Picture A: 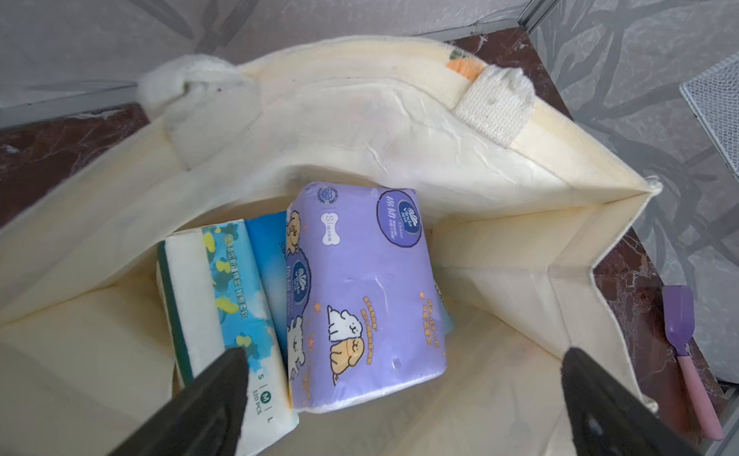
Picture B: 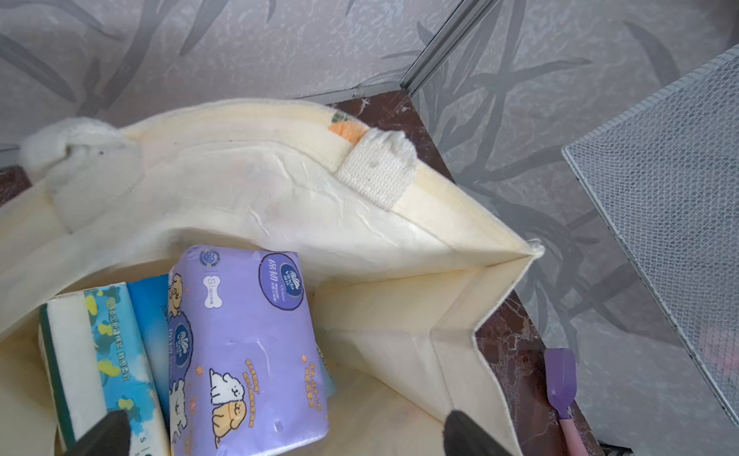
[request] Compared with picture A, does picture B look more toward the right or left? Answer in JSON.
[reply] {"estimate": "right"}
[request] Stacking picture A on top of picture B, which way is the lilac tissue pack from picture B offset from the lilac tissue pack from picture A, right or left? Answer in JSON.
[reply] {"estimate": "left"}
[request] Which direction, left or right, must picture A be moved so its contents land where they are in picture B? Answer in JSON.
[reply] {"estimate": "left"}
